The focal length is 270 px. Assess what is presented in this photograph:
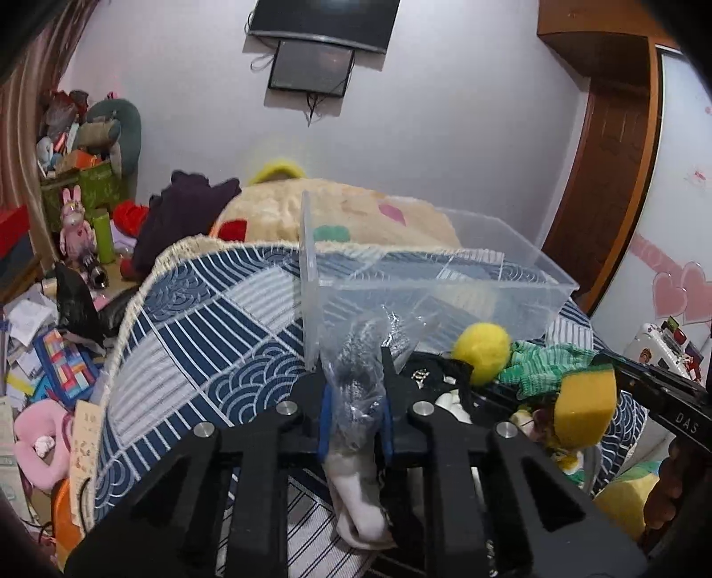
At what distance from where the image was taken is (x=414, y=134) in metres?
1.39

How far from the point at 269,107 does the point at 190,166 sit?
54.8cm

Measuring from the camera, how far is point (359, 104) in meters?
1.24

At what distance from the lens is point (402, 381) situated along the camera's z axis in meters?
0.09

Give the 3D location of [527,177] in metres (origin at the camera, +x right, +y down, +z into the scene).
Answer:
(1.305, -0.843, 1.679)

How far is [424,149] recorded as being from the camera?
145.8cm

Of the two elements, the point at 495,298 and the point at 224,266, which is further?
the point at 224,266

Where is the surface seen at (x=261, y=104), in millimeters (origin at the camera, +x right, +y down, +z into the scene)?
(-499, -961, 1136)

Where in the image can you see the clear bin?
(444, 289)

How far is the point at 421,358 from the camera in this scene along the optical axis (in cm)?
15.6

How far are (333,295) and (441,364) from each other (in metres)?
0.08

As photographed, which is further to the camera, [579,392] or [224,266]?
[224,266]

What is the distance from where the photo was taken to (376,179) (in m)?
1.53

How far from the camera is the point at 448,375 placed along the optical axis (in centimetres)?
15.3

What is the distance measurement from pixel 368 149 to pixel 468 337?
147.6 centimetres

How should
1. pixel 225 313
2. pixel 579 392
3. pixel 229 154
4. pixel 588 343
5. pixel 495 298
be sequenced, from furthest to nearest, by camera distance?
pixel 229 154, pixel 588 343, pixel 225 313, pixel 495 298, pixel 579 392

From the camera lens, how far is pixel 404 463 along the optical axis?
0.213 ft

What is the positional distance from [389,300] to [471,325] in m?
0.07
